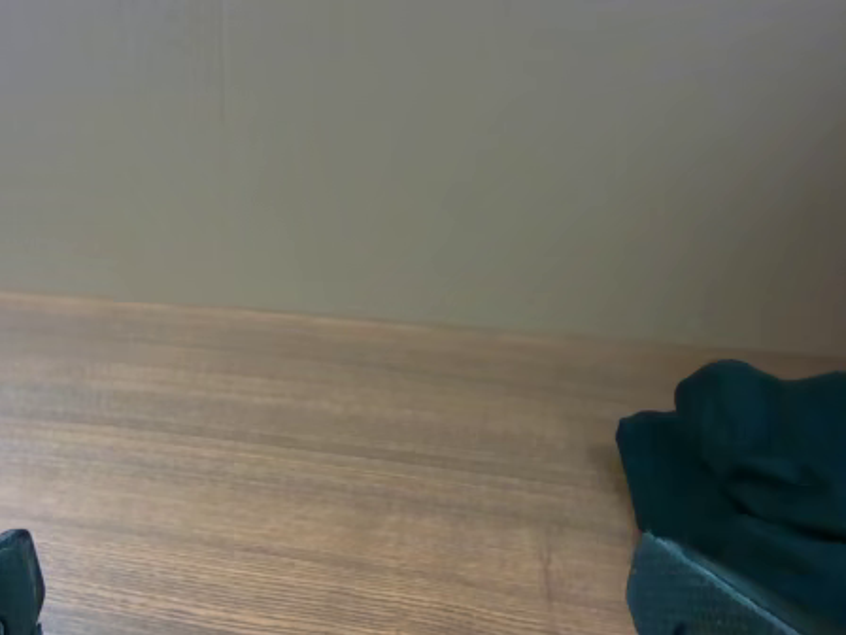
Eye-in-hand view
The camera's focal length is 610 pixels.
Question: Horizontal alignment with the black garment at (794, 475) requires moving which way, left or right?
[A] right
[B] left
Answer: A

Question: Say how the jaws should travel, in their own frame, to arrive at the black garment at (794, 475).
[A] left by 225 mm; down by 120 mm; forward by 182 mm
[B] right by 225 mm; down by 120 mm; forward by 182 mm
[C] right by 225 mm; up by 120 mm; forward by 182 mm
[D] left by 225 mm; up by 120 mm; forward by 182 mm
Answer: B

